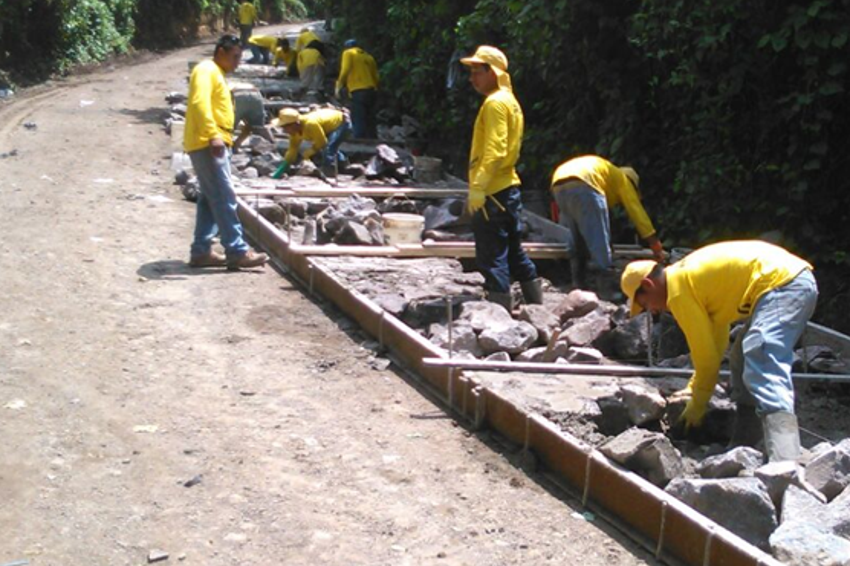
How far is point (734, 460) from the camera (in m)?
4.887
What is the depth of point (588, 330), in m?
7.453
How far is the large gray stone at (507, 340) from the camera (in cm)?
708.6
